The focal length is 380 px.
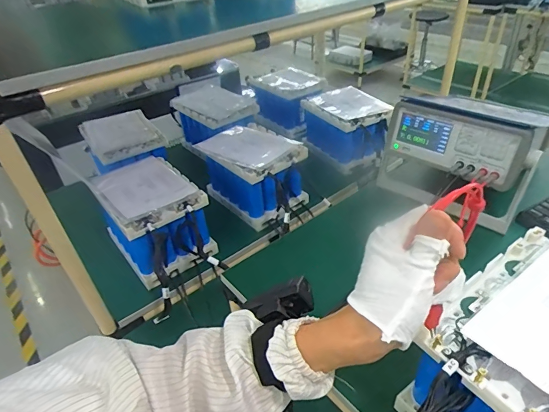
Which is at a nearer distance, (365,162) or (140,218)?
(140,218)

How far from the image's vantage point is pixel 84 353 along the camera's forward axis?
0.368m

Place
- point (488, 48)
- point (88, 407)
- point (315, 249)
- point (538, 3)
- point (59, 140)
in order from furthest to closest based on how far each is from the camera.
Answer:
point (488, 48) → point (538, 3) → point (59, 140) → point (315, 249) → point (88, 407)

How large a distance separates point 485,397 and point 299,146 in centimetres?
70.5

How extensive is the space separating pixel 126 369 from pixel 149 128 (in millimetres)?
951

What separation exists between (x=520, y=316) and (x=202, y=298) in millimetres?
666

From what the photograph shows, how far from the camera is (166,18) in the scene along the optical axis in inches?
36.71

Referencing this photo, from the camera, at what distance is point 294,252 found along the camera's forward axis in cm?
73.7

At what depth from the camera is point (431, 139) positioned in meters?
0.685

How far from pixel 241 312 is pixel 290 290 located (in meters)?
0.054

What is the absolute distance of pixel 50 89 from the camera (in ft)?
1.715

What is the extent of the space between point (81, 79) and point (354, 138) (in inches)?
29.44

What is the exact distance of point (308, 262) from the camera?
30.06 inches

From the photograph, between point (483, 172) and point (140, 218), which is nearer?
point (483, 172)

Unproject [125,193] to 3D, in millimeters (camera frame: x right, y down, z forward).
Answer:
(-330, -28, 856)

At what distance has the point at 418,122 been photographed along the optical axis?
27.14 inches

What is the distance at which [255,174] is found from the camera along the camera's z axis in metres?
0.870

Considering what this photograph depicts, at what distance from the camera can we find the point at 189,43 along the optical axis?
60.1cm

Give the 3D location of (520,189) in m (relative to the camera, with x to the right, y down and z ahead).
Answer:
(0.420, -0.029, 0.632)

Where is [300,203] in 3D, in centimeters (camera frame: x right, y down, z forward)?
(6.9, -0.7, 100.1)

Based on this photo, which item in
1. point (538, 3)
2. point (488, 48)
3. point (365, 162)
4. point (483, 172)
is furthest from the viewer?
point (488, 48)

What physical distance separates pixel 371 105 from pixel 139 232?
0.734 metres

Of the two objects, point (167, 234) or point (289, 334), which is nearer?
point (289, 334)
